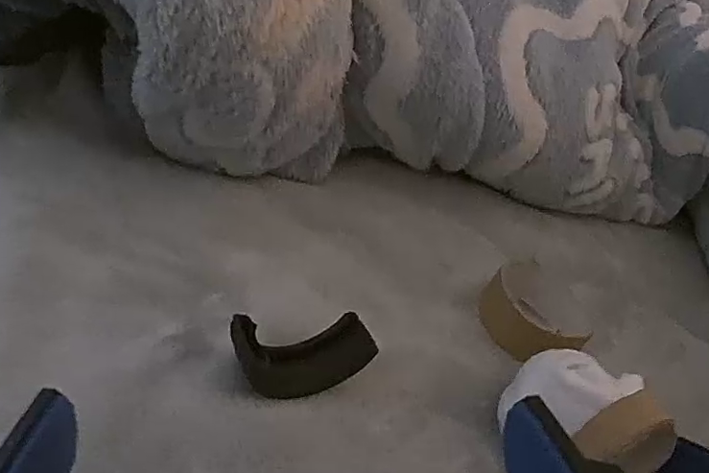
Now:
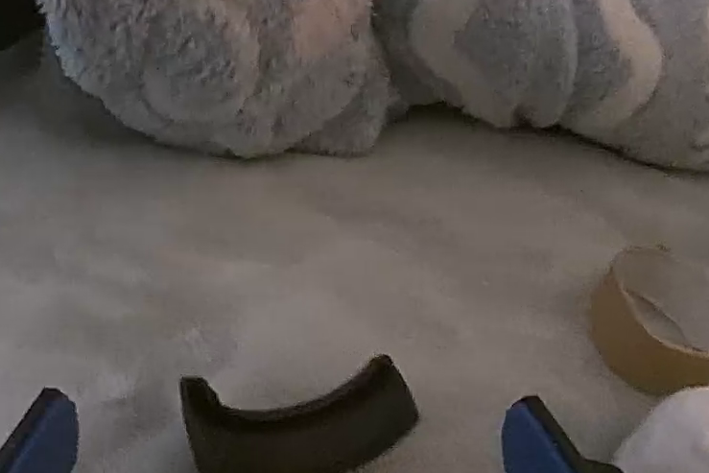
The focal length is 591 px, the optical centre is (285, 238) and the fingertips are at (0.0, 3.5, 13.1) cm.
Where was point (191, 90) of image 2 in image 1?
[220, 124]
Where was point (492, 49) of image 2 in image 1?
[423, 114]
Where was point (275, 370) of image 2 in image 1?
[278, 325]
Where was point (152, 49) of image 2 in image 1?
[204, 93]
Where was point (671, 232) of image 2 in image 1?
[544, 255]
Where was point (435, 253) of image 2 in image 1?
[378, 258]
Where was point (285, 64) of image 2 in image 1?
[287, 114]
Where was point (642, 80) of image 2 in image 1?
[529, 143]
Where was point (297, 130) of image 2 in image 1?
[279, 160]
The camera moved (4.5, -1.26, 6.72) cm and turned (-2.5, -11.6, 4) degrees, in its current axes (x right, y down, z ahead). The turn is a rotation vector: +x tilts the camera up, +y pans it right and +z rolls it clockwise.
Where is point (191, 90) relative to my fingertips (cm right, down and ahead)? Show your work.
Same point in image 1: (220, 124)
Lens distortion: small
Without the rotation = (220, 124) rotated by (2.5, 11.6, -4) degrees = (331, 98)
Parallax in x = 331 − 191 = 140 px
Pixels from centre = 331 − 285 = 46 px
Depth = (focal length × move right − pixels from centre × move ahead) ÷ parallax = (591 × 4.5 − 46 × 6.72) ÷ 140 = (2659.5 − 309.12) ÷ 140 = 2350.38 ÷ 140 = 16.8 cm
Right of the camera ≈ -2.8 cm
Down from the camera ≈ -4.3 cm
From the fingertips = (right, down, depth) − fingertips = (-2.8, -4.3, 16.8) − (0.0, 3.5, 13.1) = (-2.8, -7.8, 3.7) cm
If I closed now, would that point be between the fingertips? no
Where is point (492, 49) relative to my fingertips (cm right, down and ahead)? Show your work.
Same point in image 1: (423, 114)
Lens distortion: too large to triangulate
Estimated depth ≈ 19.2 cm
Right of the camera ≈ 7.3 cm
Down from the camera ≈ -6.7 cm
From the fingertips = (right, down, depth) − fingertips = (7.3, -6.7, 19.2) − (0.0, 3.5, 13.1) = (7.3, -10.2, 6.1) cm
If I closed now, would that point be between the fingertips? no
